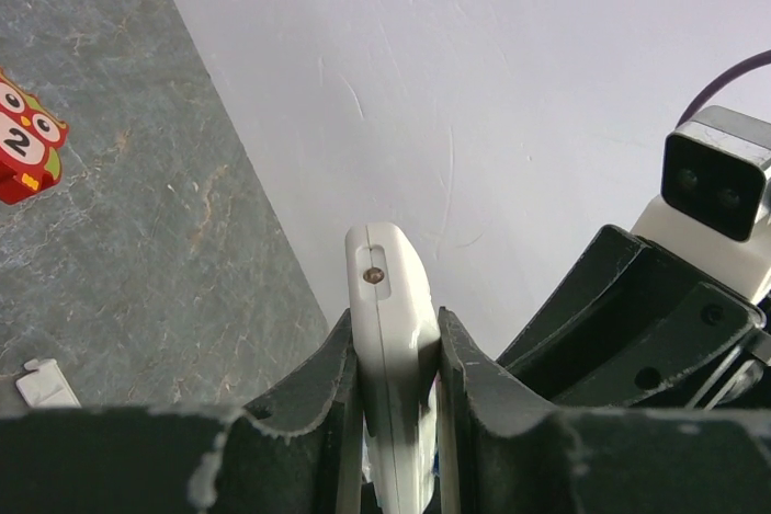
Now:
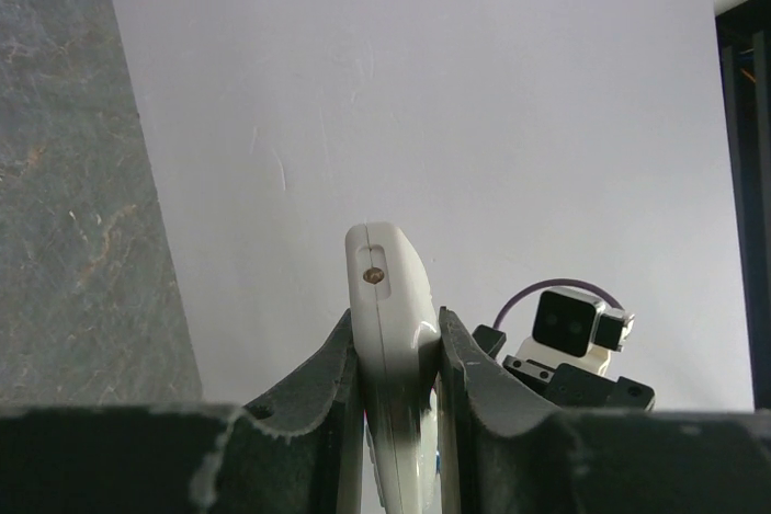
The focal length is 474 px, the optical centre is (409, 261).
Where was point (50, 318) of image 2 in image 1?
[175, 285]
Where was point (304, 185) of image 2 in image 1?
[379, 108]
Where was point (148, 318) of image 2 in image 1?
[263, 268]
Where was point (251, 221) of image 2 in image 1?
[337, 157]
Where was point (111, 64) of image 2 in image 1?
[170, 30]
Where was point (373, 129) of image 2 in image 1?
[439, 28]
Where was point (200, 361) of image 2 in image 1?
[320, 298]
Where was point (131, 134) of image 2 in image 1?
[206, 96]
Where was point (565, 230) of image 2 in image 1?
[681, 92]
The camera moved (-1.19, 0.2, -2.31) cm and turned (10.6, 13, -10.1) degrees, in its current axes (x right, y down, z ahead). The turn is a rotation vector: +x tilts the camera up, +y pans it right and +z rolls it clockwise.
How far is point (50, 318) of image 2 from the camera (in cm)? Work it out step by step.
In image 1: (175, 285)
Lens distortion: small
Corrected for the turn = (175, 285) rotated by (-10.6, -13, 10.1) degrees = (5, 325)
Disparity in x = 5 − 50 = -45 px
Pixels from centre = 5 − 409 = -404 px
Depth = (focal length × move right − pixels from centre × move ahead) ÷ disparity = (474 × (-1.19) − (-404) × (-2.31)) ÷ (-45) = (-564.06 − 933.24) ÷ (-45) = -1497.3 ÷ (-45) = 33.3 cm
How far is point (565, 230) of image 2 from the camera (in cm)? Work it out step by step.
In image 1: (681, 92)
Lens distortion: small
Corrected for the turn = (681, 92) rotated by (-10.6, -13, 10.1) degrees = (560, 231)
Disparity in x = 560 − 565 = -5 px, too small to triangulate
Estimated depth ≈ 76.4 cm
